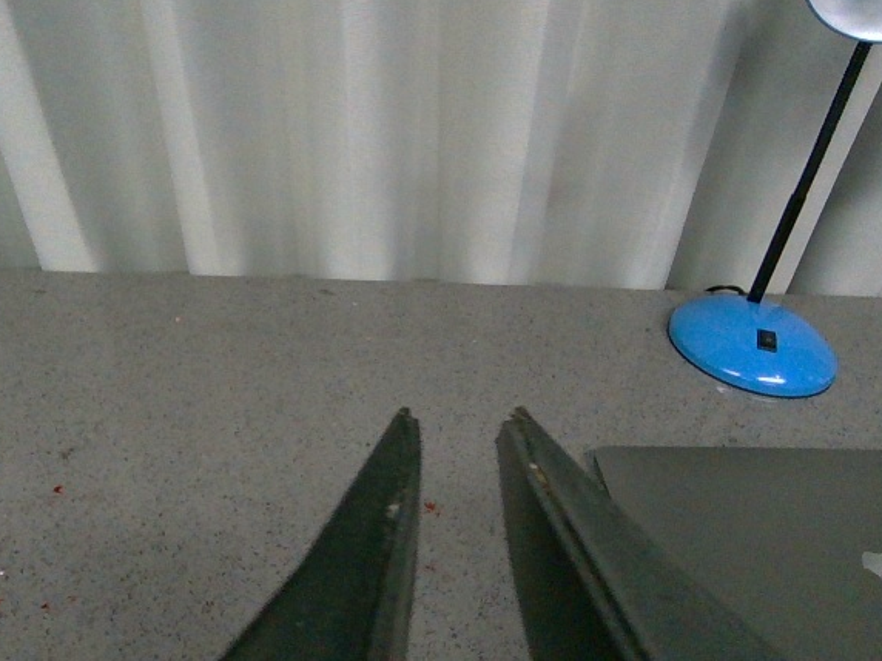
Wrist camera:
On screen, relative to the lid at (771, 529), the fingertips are higher.
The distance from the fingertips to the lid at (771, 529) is 38 cm.
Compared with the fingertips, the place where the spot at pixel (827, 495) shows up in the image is lower.
